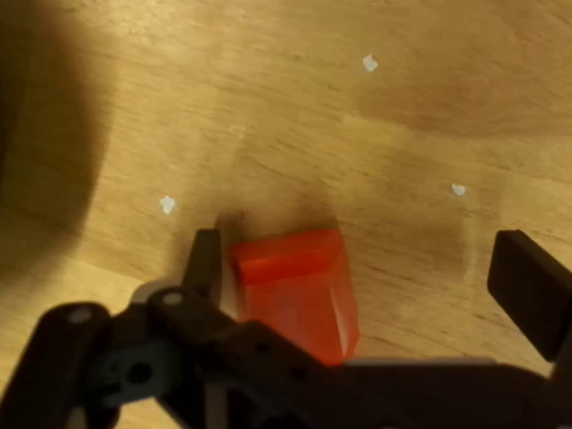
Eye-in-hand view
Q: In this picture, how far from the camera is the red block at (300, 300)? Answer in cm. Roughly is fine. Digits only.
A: 14
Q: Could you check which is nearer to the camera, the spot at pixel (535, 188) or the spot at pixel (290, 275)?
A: spot at pixel (290, 275)
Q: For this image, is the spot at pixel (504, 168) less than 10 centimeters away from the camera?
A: No
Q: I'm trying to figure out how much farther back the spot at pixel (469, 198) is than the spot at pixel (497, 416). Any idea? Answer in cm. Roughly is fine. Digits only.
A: 8
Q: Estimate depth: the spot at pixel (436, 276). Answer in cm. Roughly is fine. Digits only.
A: 17
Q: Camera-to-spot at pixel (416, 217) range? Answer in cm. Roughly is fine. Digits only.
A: 17
